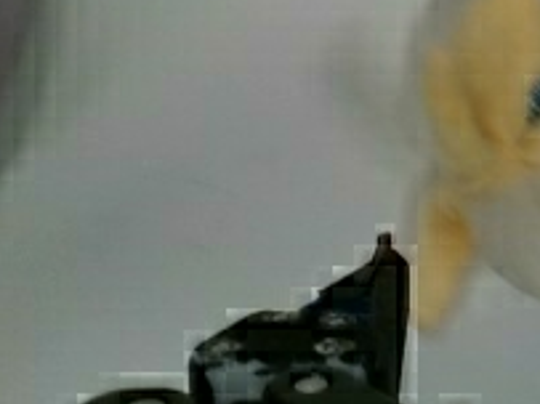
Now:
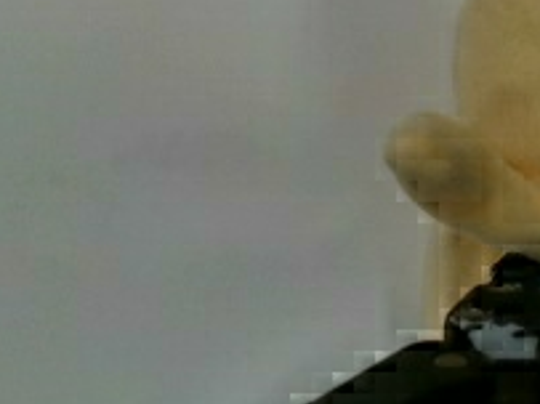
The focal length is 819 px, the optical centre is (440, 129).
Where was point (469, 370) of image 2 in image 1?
on the gripper
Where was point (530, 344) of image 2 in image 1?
on the gripper
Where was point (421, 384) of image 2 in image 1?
on the gripper
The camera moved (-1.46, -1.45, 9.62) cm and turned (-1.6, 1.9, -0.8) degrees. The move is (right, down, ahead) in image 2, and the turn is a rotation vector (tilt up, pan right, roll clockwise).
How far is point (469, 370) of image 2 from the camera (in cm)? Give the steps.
Same point in image 1: it moves with the camera, so can't triangulate
Depth by eye ≈ 10.9 cm
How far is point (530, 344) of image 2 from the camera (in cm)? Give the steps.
Same point in image 1: it moves with the camera, so can't triangulate
Depth by eye ≈ 11.4 cm
